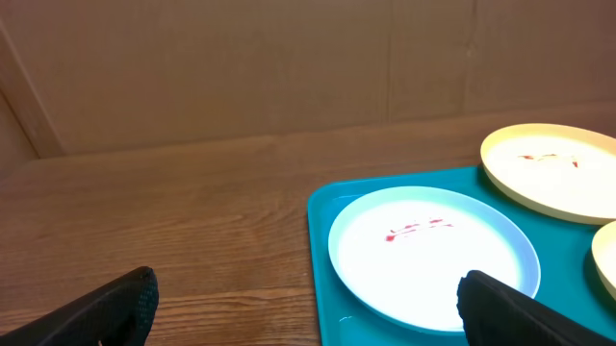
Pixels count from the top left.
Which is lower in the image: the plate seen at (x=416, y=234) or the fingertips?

In the image, the fingertips appear lower than the plate seen at (x=416, y=234).

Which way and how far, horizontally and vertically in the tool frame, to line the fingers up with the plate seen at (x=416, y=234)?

The in-plane displacement from the gripper axis to the plate seen at (x=416, y=234) amounts to 4.5 in to the right and 5.2 in down.

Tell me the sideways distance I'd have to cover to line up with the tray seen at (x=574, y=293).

Best guess: 8.8 in to the right.

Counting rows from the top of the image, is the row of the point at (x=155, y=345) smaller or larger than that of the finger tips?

The row number is larger for the point at (x=155, y=345).

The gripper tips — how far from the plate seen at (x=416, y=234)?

The fingertips are 10.5 in from the plate seen at (x=416, y=234).

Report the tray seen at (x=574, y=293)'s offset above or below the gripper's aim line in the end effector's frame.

The up/down offset of the tray seen at (x=574, y=293) from the tool axis, in the gripper's frame, is 5.2 in down.

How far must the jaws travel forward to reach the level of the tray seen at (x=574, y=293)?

4.7 in along the approach axis.

